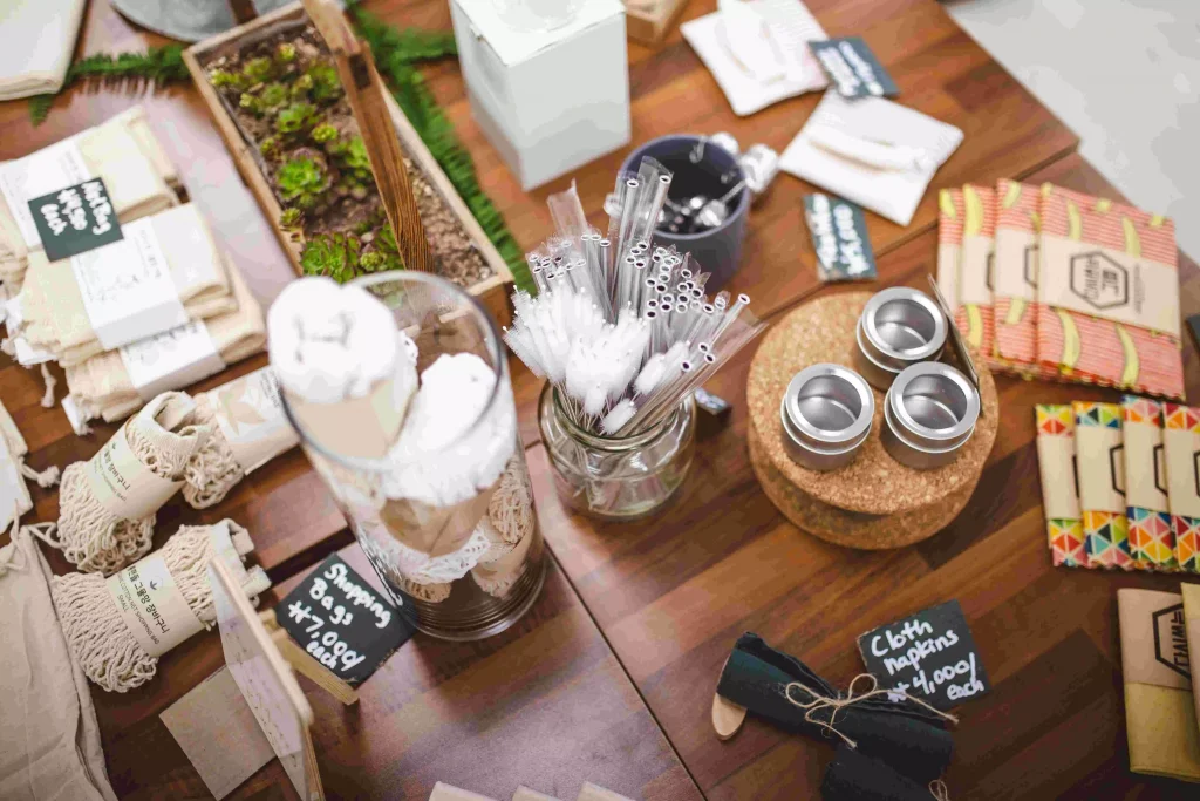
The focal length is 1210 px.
**Depth reading at the surface at (1040, 510) in centimetres? Digits only.**
92.2

**I want to know how far the rolled dark teal cloth seen at (856, 720) is from the camera. Use centimetres. Digits only.**
81.9

**How distant is the rolled dark teal cloth seen at (856, 720) from the surface at (1040, 510) in centimetres? Digits only.**
23.4

**Kindly provide the distance between the round cork coaster seen at (871, 462) and the surface at (1, 565). Use centimetres. Digits only.**
64.2

**Does the round cork coaster seen at (871, 462) lie beyond 190 centimeters of the camera?**
nope

